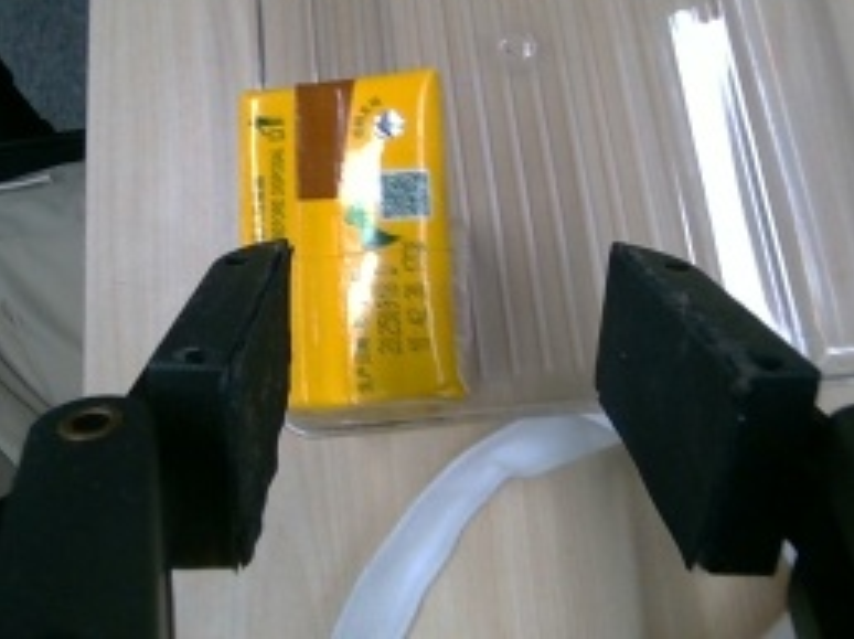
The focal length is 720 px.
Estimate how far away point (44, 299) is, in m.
0.351
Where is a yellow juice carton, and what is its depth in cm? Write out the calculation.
Pixel: (339, 137)
Edges: (334, 85), (361, 405)
Apparent size = sqrt((361 - 334)^2 + (405 - 85)^2) = 321 px
Actual size: about 6.1 cm
Depth = focal length * actual size / apparent size = 720 * 6.1 / 321 = 13.7 cm
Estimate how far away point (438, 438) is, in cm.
23.2
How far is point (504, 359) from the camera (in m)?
0.236
